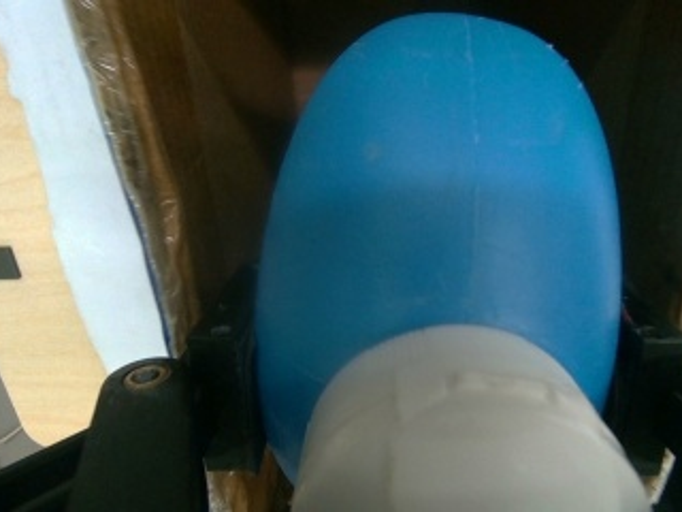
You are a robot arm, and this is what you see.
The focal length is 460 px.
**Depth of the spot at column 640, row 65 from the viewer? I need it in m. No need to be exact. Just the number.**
0.09

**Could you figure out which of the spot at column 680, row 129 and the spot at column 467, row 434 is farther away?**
spot at column 680, row 129

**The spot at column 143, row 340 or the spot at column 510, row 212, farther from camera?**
spot at column 143, row 340

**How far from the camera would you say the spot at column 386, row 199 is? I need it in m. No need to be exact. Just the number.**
0.06

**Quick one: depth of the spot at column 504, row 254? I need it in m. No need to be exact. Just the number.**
0.06

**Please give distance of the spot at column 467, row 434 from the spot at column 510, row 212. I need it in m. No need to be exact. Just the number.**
0.03

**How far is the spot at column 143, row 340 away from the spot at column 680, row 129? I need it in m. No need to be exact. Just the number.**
0.29

